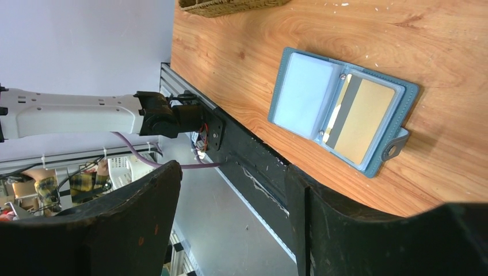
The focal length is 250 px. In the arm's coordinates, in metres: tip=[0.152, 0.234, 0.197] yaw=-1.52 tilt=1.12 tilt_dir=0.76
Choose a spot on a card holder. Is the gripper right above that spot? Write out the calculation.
Card holder: at (341, 103)
Going straight down, the gripper lands at: (374, 140)
Gap right in the image ≈ -0.038 m
Gap up in the image ≈ 0.037 m
Image right, in the arm's axes = (cos(yaw), sin(yaw)) = (cos(-1.52), sin(-1.52)) = (0.051, -0.999)
Image up, in the arm's axes = (-sin(yaw), cos(yaw)) = (0.999, 0.051)
Move = gap right · image right + gap up · image up = -0.038 · (0.051, -0.999) + 0.037 · (0.999, 0.051) = (0.035, 0.040) m
Goal = tip + move = (0.152, 0.234) + (0.035, 0.040) = (0.187, 0.274) m
Length of the move = √(0.035² + 0.040²) = 0.053 m
Lined up (within 0.02 m)? 0.053 ≥ 0.02, so no
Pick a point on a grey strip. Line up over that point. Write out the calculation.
Grey strip: at (354, 83)
Going straight down, the gripper lands at: (374, 140)
Gap right in the image ≈ -0.023 m
Gap up in the image ≈ 0.058 m
Image right, in the arm's axes = (cos(yaw), sin(yaw)) = (cos(-1.52), sin(-1.52)) = (0.051, -0.999)
Image up, in the arm's axes = (-sin(yaw), cos(yaw)) = (0.999, 0.051)
Move = gap right · image right + gap up · image up = -0.023 · (0.051, -0.999) + 0.058 · (0.999, 0.051) = (0.057, 0.026) m
Goal = tip + move = (0.152, 0.234) + (0.057, 0.026) = (0.209, 0.260) m
Length of the move = √(0.057² + 0.026²) = 0.063 m
Lined up to begin with (within 0.02 m)? 0.063 ≥ 0.02, so no
